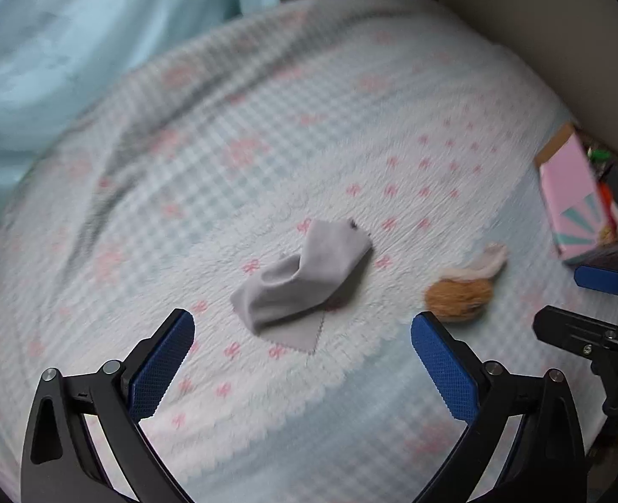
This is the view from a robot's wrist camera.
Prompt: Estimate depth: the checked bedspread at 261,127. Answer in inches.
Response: 10.9in

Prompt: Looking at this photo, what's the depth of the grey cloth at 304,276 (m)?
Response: 0.187m

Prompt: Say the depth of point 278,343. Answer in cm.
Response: 21.3cm

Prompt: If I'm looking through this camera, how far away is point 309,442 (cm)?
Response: 18.6cm

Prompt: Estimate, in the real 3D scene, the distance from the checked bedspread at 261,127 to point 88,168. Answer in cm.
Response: 25.0cm

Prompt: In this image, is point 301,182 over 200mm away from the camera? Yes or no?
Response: yes

